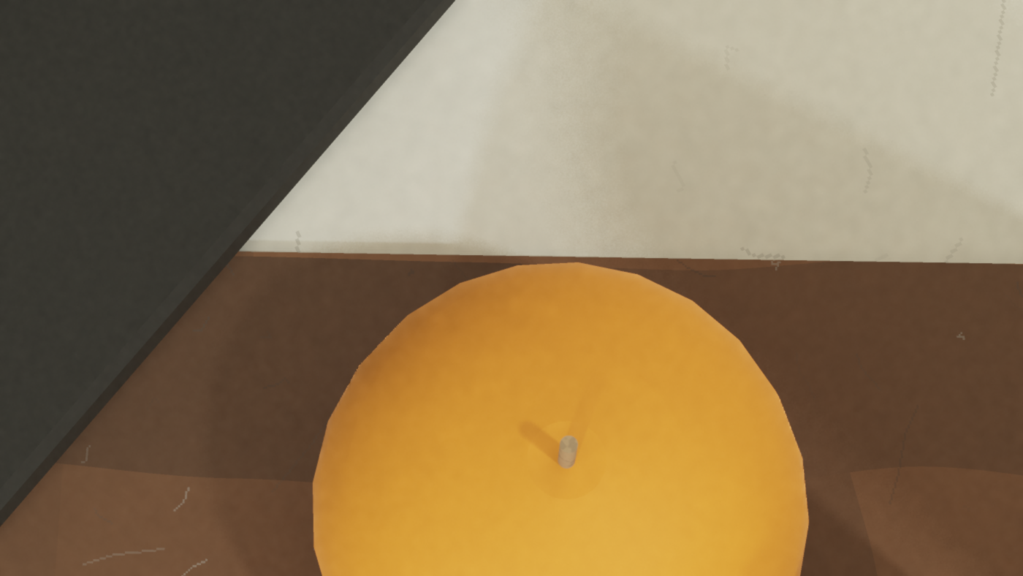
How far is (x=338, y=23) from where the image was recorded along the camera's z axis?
0.352 meters

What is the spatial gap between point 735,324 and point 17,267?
135mm

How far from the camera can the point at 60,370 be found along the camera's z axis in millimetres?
331

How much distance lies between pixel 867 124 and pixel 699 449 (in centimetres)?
11.6

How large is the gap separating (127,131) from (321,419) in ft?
0.218

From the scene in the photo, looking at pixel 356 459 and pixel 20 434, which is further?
pixel 20 434

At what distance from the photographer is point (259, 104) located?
347mm

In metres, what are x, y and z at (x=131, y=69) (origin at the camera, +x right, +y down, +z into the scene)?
(-0.073, -0.042, 0.349)

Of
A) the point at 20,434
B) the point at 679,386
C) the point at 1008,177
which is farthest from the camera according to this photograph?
the point at 1008,177

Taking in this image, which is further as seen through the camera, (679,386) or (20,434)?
(20,434)

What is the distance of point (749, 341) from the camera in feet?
1.126

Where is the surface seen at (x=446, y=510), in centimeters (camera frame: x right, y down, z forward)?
(-0.9, 3.2, 26.2)

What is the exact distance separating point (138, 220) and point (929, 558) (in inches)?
6.25

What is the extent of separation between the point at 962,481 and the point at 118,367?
0.514 ft

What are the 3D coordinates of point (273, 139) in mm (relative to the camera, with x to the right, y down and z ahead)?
(-45, -28, 345)

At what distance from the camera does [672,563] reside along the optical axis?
26.1 cm

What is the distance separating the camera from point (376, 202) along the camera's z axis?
353 mm

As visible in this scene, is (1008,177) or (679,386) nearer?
(679,386)

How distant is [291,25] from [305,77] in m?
0.011

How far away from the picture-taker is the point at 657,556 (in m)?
0.260

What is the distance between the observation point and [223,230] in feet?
1.112

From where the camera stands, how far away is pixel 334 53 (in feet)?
1.148

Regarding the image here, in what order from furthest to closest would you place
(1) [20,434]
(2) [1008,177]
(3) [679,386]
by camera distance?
(2) [1008,177], (1) [20,434], (3) [679,386]
